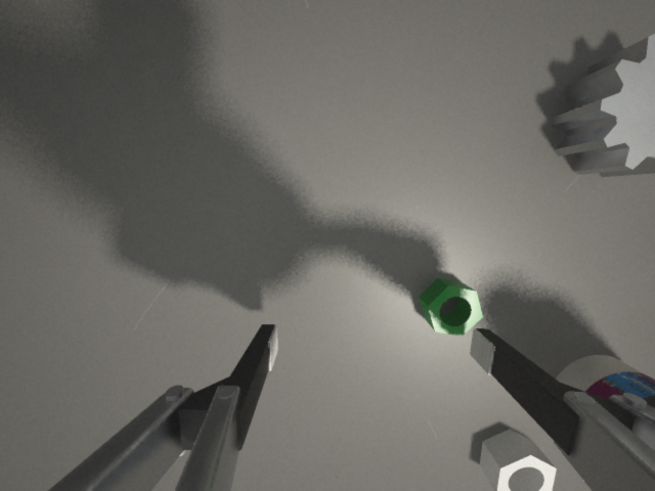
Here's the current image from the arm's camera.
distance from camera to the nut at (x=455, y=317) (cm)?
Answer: 13.9 centimeters.
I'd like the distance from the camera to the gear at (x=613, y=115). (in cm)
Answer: 10.5 centimeters.
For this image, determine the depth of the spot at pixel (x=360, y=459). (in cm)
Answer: 16.4 centimeters.
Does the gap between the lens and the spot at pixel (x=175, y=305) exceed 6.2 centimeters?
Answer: Yes.
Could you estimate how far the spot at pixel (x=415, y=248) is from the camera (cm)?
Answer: 13.9 centimeters.
